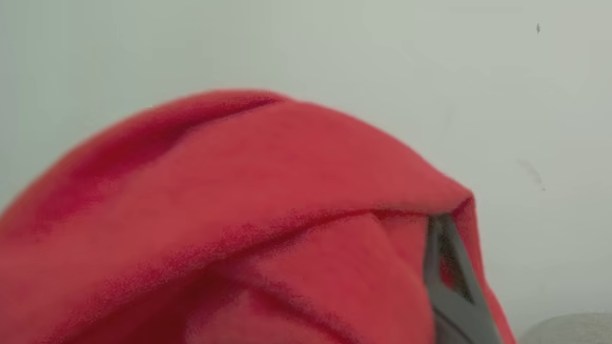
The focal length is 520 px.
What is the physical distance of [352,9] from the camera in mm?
584

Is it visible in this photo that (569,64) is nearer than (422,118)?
Yes

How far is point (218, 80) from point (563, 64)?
1.352 ft

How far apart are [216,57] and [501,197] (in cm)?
38.6

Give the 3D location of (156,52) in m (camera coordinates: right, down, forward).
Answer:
(-0.183, -0.149, 0.695)

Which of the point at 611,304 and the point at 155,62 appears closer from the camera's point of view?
the point at 611,304

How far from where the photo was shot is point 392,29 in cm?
57.2

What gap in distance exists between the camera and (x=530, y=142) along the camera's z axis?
547mm

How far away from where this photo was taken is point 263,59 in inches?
25.29

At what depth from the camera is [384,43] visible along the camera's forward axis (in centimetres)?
58.0

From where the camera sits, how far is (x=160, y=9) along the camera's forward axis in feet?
2.212

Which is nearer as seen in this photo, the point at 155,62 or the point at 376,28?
the point at 376,28

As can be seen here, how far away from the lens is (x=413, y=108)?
58.9 cm

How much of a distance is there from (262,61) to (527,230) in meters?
0.380

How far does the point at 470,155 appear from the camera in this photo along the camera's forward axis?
57.8 centimetres

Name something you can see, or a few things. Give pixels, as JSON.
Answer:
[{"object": "clothing", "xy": [169, 297]}]

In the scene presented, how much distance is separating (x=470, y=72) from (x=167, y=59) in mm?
377

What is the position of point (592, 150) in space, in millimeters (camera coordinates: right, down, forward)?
(316, -25, 522)
